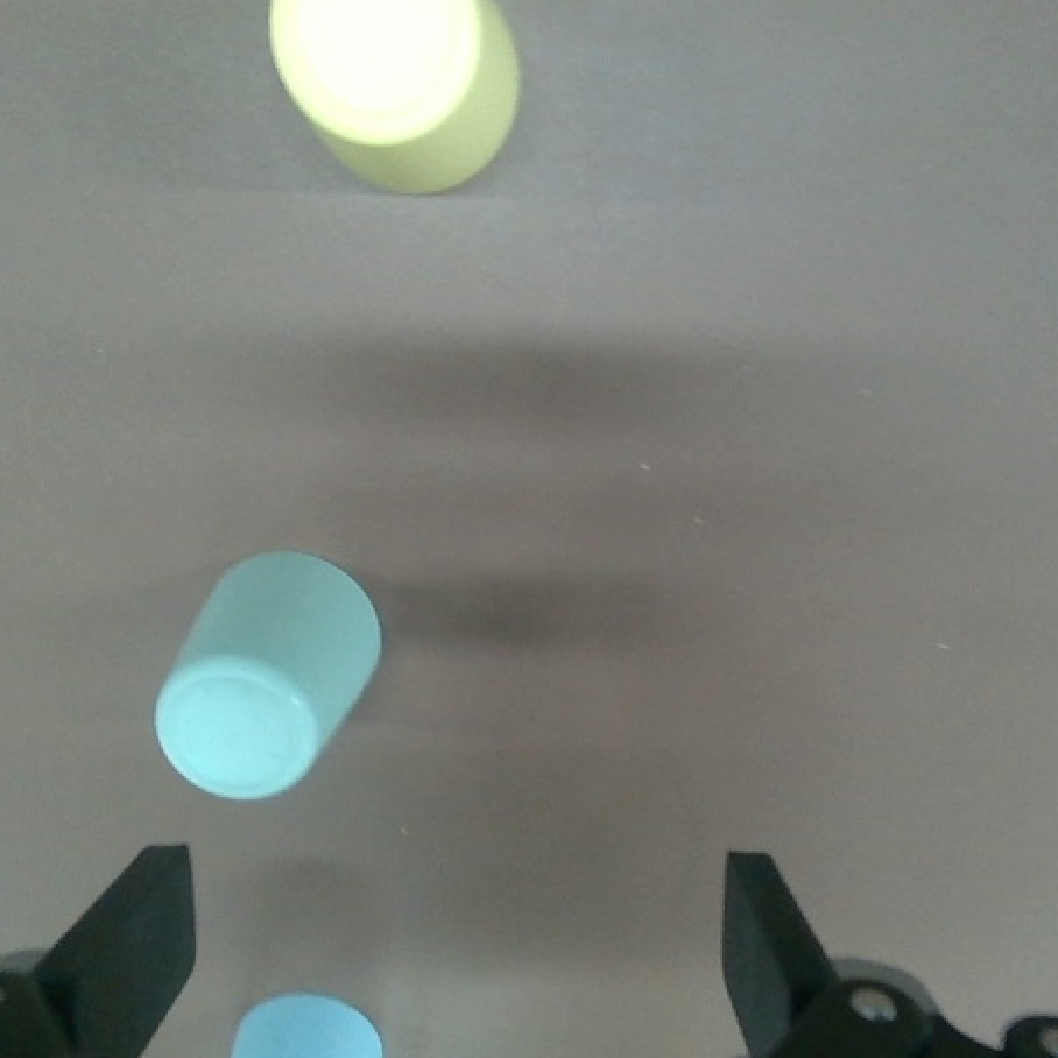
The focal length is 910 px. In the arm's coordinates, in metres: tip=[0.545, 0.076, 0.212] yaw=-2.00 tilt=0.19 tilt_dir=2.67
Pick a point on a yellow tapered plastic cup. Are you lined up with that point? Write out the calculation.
Yellow tapered plastic cup: at (399, 68)
Going straight down, the gripper lands at: (499, 533)
Gap right in the picture ~ -0.020 m
Gap up in the picture ~ 0.157 m
Picture right, in the arm's axes = (cos(yaw), sin(yaw)) = (cos(-2.00), sin(-2.00)) = (-0.416, -0.909)
Picture up, in the arm's axes = (-sin(yaw), cos(yaw)) = (0.909, -0.416)
Move = gap right * picture right + gap up * picture up = -0.020 * (-0.416, -0.909) + 0.157 * (0.909, -0.416) = (0.151, -0.047) m
New position = tip + move = (0.545, 0.076) + (0.151, -0.047) = (0.696, 0.029) m
Distance to move = sqrt(0.151**2 + (-0.047)**2) = 0.158 m
Lined up (within 0.02 m)? 0.158 >= 0.02, so no
